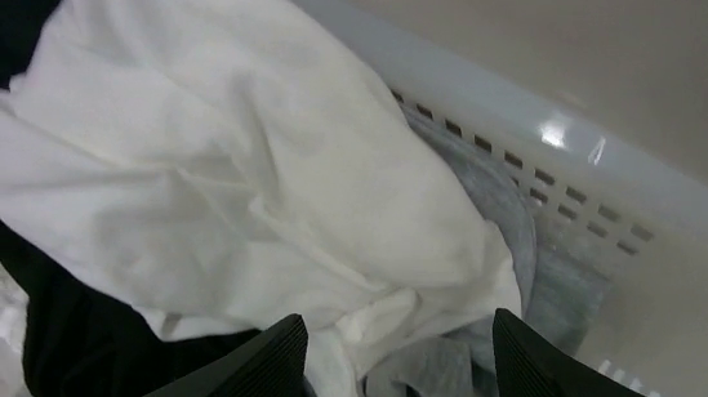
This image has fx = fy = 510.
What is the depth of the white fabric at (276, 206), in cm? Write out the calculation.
Actual size ~ 16.8 cm
Edge pixels: (41, 37), (447, 330)
Size in the image = sqrt((447 - 41)**2 + (330 - 37)**2) = 501 px
Distance from the camera = focal length * actual size / size in the image = 510 * 16.8 / 501 = 17.1 cm
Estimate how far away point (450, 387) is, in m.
0.185
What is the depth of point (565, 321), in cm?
18.9
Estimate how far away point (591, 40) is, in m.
0.207
